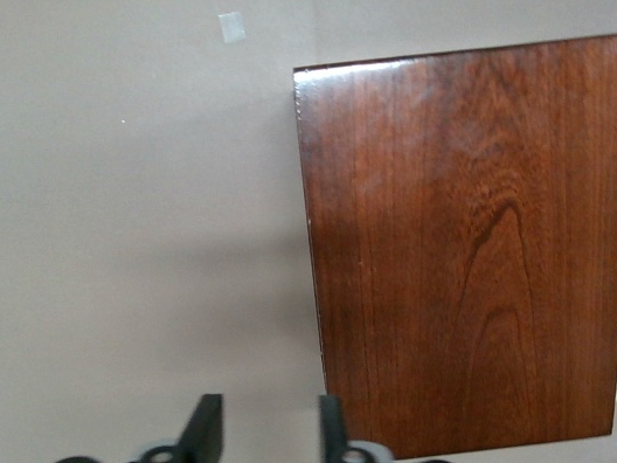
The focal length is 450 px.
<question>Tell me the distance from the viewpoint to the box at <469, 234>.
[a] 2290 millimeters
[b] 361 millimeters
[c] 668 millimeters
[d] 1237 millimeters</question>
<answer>[b]</answer>
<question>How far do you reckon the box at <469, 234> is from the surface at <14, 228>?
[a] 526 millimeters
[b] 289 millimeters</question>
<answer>[a]</answer>
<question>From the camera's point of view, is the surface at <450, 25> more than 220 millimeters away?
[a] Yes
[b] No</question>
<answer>[a]</answer>
